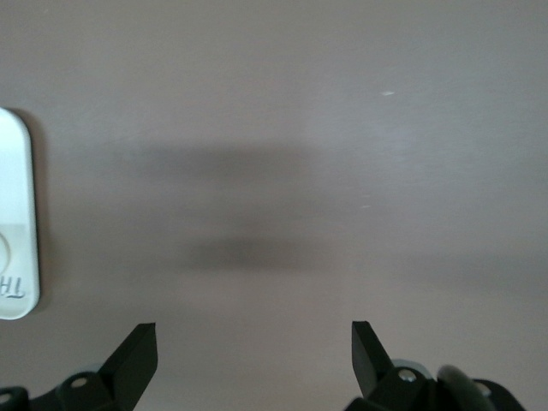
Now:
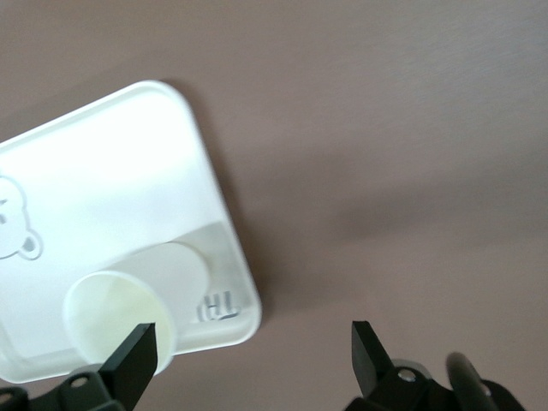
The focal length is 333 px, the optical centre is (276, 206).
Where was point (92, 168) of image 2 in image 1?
out of view
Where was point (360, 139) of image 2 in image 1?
[139, 208]
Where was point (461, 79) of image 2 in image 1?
[208, 196]
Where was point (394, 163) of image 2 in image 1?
[155, 232]
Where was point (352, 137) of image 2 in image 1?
[134, 204]
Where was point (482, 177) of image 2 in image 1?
[206, 263]
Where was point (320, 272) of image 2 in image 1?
[89, 287]
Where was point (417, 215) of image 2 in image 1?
[161, 272]
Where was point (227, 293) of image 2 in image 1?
[19, 279]
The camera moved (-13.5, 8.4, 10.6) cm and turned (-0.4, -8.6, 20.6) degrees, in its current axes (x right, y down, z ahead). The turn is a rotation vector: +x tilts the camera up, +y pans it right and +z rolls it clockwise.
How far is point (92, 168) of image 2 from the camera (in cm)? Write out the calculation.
Same point in image 1: out of view, so can't triangulate
Depth ≈ 27.5 cm
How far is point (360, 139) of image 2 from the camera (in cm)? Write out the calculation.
Same point in image 1: (139, 208)
Lens distortion: small
With the camera's turn undone = (139, 208) rotated by (0.4, 8.6, -20.6) degrees = (202, 243)
Shift in x = 202 - 360 = -158 px
Pixels from centre = 202 - 276 = -74 px
Depth = (focal length × move right - pixels from centre × move ahead) / shift = (333 × (-13.5) - (-74) × 10.6) / (-158) = (-4495.5 - (-784.4)) / (-158) = -3711.1 / (-158) = 23.5 cm
